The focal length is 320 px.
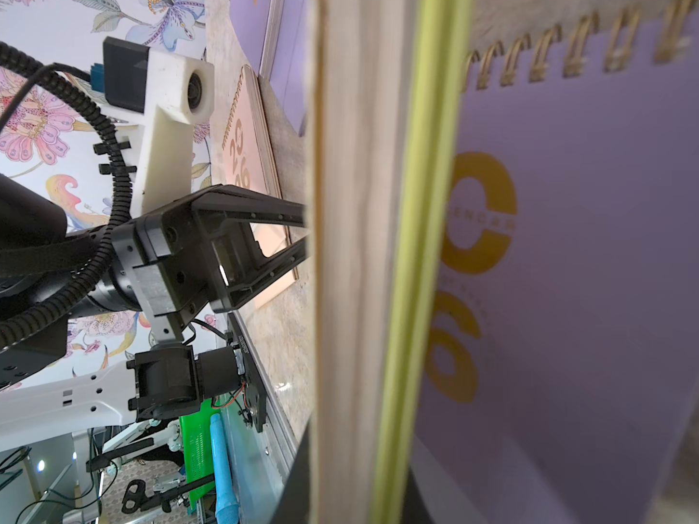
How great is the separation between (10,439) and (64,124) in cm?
46.1

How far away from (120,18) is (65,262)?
0.564 metres

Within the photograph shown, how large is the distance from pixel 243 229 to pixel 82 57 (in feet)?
1.902

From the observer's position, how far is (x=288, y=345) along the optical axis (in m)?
0.329

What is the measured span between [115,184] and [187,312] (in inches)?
3.45

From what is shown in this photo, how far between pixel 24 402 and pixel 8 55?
376 millimetres

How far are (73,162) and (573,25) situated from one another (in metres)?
0.733

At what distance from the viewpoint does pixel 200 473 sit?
0.866 meters

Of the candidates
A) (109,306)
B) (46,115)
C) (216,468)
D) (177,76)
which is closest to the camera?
(177,76)

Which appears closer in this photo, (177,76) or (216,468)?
(177,76)

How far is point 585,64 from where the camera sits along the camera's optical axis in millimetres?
77

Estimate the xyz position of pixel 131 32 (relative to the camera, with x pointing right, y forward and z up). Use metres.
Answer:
(-0.378, 0.528, 0.371)

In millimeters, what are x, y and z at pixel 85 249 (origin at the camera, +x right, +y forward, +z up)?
(-153, 182, 7)

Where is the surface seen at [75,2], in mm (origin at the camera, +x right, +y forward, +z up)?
(-438, 482, 386)

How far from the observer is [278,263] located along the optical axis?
0.658 ft

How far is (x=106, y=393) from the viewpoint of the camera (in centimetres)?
38.3

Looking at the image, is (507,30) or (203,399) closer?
(507,30)

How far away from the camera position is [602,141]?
73 mm

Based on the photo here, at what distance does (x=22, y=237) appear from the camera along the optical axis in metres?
0.161

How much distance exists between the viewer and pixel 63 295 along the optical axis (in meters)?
0.165

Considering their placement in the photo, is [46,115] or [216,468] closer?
[46,115]

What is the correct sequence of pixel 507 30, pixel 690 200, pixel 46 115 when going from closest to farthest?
pixel 690 200
pixel 507 30
pixel 46 115

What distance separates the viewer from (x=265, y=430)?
17.59 inches
